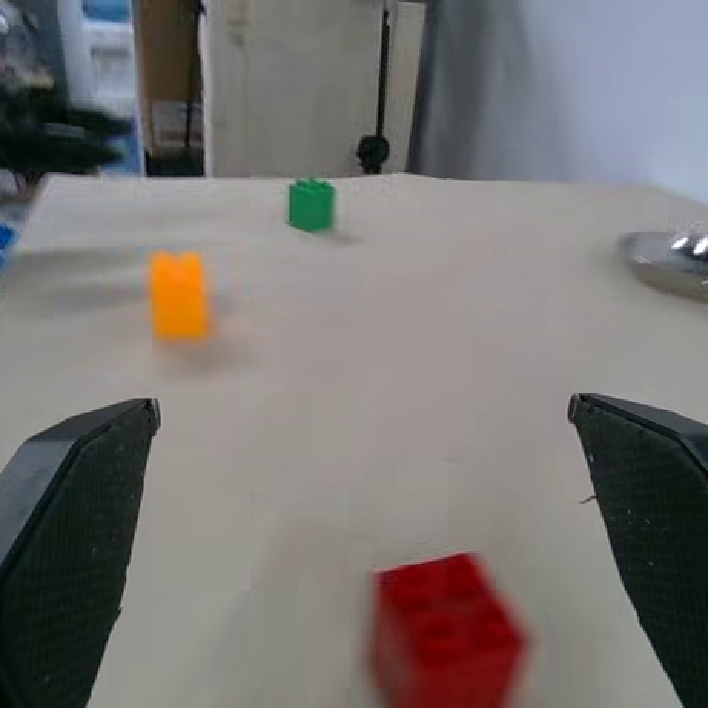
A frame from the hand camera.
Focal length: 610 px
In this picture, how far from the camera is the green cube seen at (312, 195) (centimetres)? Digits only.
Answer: 55.8
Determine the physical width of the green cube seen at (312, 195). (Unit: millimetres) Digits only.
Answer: 42
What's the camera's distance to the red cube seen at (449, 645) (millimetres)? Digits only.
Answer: 150
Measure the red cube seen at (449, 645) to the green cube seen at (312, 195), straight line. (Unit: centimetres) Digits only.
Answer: 47.0
